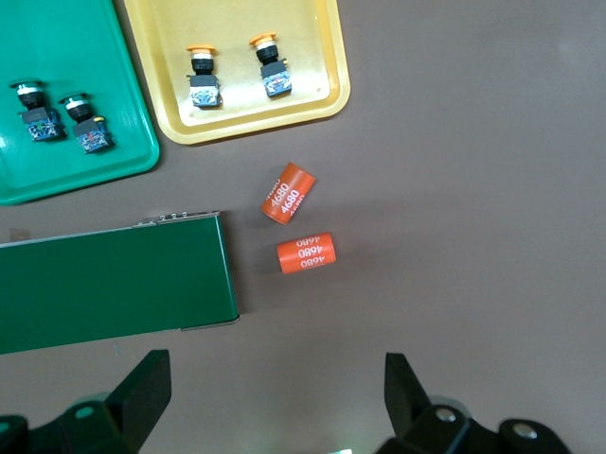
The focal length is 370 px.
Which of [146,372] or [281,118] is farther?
[281,118]

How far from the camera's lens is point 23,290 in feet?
1.595

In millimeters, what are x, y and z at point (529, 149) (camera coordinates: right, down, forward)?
(347, -122, 562)

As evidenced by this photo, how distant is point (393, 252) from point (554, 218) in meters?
0.269

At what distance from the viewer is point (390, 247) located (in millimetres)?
582

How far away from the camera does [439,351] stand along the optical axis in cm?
62.7

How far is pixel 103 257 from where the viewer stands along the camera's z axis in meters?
0.485

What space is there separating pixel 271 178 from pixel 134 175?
199 millimetres

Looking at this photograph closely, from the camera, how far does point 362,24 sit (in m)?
0.509

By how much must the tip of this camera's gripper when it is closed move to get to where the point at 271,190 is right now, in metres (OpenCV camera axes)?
(-0.038, -0.115, 0.366)

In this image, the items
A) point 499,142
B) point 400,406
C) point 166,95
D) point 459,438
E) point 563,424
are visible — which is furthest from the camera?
point 563,424

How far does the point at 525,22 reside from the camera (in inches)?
20.55

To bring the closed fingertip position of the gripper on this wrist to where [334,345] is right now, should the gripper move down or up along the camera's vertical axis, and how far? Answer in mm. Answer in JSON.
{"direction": "down", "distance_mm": 136}

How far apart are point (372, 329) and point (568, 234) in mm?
358

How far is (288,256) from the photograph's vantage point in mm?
534

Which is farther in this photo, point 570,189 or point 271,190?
point 570,189

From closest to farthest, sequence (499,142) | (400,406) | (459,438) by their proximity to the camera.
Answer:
(459,438), (400,406), (499,142)

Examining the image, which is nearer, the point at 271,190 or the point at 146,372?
the point at 146,372

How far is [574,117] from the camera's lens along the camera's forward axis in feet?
1.822

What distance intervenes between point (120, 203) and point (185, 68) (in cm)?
21.8

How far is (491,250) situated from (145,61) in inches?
23.04

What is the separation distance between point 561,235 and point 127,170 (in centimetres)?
67.9

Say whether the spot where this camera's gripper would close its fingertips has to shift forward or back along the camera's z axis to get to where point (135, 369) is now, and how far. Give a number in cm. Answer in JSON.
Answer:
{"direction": "back", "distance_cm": 3.4}

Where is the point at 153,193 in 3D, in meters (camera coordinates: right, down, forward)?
(-0.224, -0.052, 0.541)

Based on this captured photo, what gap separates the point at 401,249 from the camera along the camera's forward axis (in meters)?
0.584

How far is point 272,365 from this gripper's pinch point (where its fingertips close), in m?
0.482

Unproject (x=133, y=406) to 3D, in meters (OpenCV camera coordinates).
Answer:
(-0.056, 0.057, 0.117)
